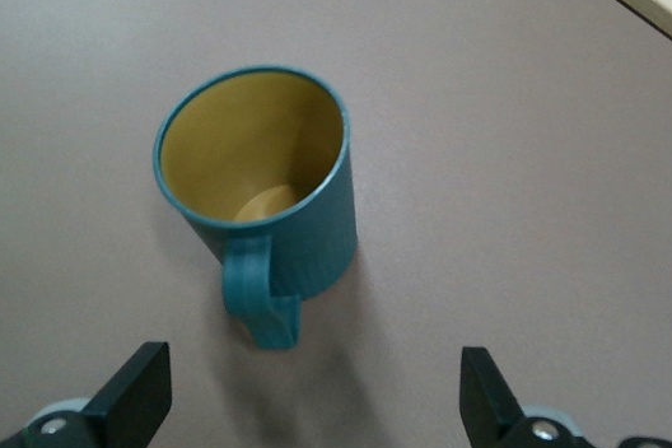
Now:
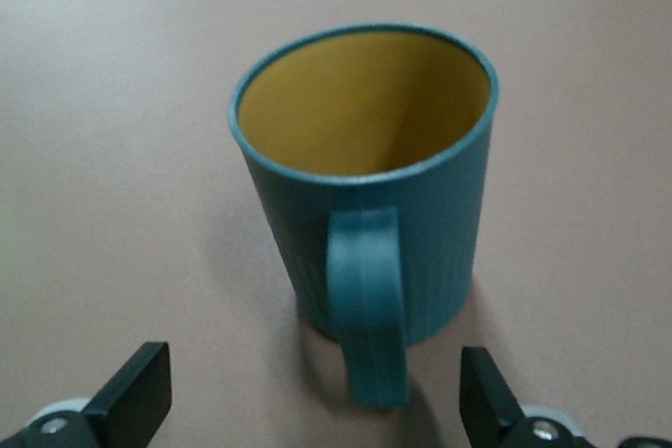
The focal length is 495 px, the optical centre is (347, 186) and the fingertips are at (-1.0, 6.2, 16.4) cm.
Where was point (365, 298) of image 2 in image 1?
[245, 303]
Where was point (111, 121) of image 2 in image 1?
[66, 86]
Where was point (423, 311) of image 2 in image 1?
[310, 280]
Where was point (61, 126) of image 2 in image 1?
[21, 89]
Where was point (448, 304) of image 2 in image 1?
[332, 271]
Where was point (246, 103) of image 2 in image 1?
[166, 144]
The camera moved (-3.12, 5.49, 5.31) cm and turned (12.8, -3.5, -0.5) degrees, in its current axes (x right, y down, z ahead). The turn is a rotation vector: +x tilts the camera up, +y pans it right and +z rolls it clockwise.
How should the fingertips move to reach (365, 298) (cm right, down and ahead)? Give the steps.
Match in image 1: (245, 303)
Lens distortion: small
With the camera's turn undone = (245, 303) rotated by (-12.8, 3.5, 0.5) degrees = (268, 426)
Shift in y = 426 - 298 = 128 px
Pixels from centre = 426 - 186 = 240 px
Depth = (focal length · move down - pixels from centre · move ahead) / shift = (495 · 5.49 - 240 · 5.31) / 128 = (2717.55 - 1274.4) / 128 = 1443.15 / 128 = 11.3 cm
Right of the camera = (x - centre x) · depth / focal length = (365 - 347) · 11.3 / 495 = 0.4 cm
Down from the camera = (y - centre y) · depth / focal length = (298 - 186) · 11.3 / 495 = 2.6 cm
From the fingertips = (right, down, depth) - fingertips = (0.4, 2.6, 11.3) - (-1.0, 6.2, 16.4) = (1.4, -3.6, -5.1) cm
Between the fingers? no
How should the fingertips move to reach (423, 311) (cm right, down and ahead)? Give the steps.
Match in image 1: (310, 280)
Lens distortion: small
With the camera's turn undone = (310, 280) rotated by (-12.8, 3.5, 0.5) degrees = (337, 401)
Shift in y = 401 - 311 = 90 px
Pixels from centre = 401 - 186 = 215 px
Depth = (focal length · move down - pixels from centre · move ahead) / shift = (495 · 5.49 - 215 · 5.31) / 90 = (2717.55 - 1141.65) / 90 = 1575.9 / 90 = 17.5 cm
Right of the camera = (x - centre x) · depth / focal length = (423 - 347) · 17.5 / 495 = 2.7 cm
Down from the camera = (y - centre y) · depth / focal length = (311 - 186) · 17.5 / 495 = 4.4 cm
From the fingertips = (right, down, depth) - fingertips = (2.7, 4.4, 17.5) - (-1.0, 6.2, 16.4) = (3.7, -1.8, 1.1) cm
Between the fingers? maybe
